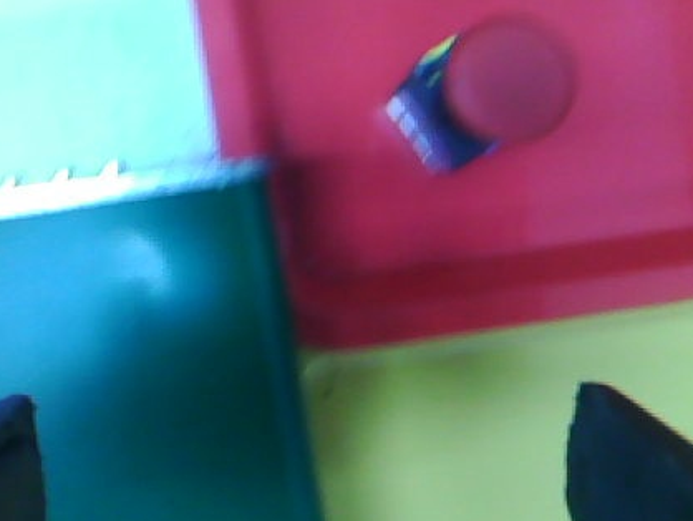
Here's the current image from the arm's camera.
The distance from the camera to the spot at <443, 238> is 12.3 inches.
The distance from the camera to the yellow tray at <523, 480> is 12.7 inches.
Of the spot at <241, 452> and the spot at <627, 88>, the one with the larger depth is the spot at <627, 88>.
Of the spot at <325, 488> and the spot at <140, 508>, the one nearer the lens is the spot at <140, 508>.
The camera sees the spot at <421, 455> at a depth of 12.4 inches.
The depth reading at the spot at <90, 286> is 8.8 inches.
